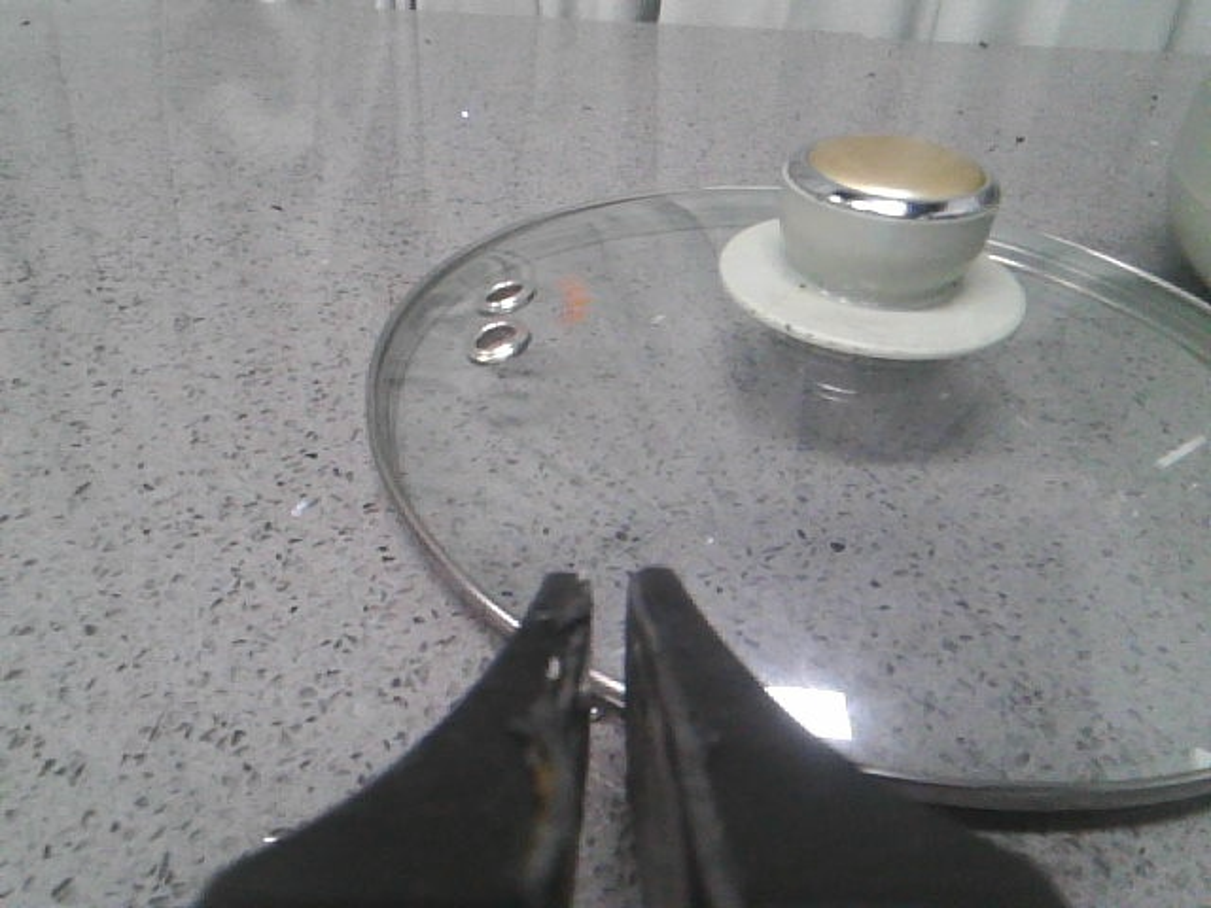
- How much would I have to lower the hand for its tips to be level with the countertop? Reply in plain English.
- The tips are 1.6 inches up.
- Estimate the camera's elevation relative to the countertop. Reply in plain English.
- The camera is at 5.2 inches.
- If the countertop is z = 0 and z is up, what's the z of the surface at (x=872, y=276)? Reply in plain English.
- It's 1.7 inches up.
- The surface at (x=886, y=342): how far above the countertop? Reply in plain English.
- Its height is 1.3 inches.
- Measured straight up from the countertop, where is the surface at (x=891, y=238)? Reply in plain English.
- It's 2.1 inches up.
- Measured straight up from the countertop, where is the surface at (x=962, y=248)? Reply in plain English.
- Its height is 2.0 inches.
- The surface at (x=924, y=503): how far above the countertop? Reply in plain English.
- Its height is 0.0 inches.
